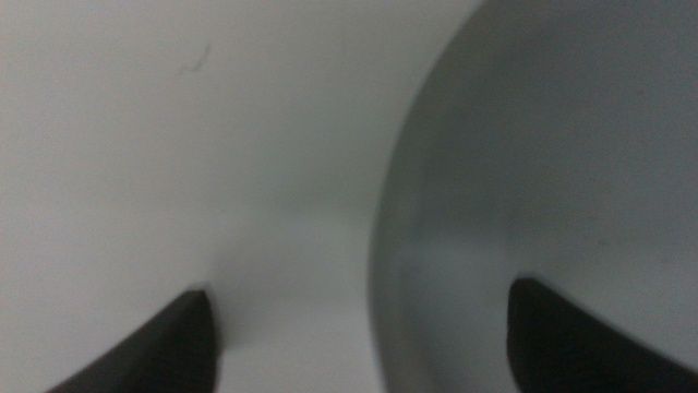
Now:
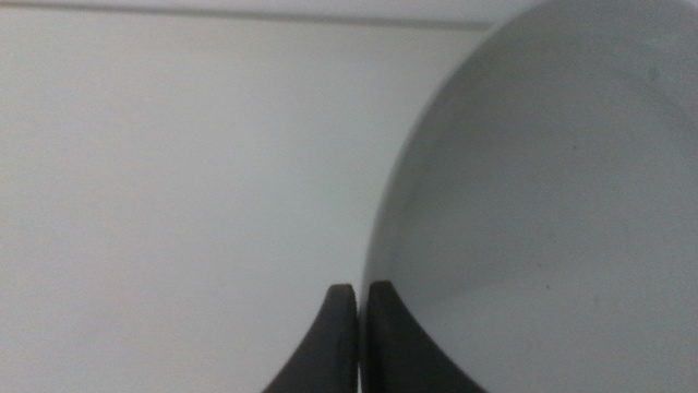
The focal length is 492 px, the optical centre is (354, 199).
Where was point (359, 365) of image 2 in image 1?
on the gripper
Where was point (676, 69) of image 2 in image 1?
out of view
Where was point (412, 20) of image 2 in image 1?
out of view
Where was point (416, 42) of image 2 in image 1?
out of view
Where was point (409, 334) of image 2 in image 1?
on the gripper
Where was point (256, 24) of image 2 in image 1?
out of view
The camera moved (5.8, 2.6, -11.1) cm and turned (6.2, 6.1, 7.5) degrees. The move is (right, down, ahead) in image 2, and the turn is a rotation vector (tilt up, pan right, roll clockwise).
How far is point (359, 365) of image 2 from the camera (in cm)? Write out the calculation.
In image 1: it moves with the camera, so can't triangulate
Depth: about 11.1 cm
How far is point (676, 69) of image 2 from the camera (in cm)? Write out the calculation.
In image 1: out of view, so can't triangulate
Depth: about 16.2 cm
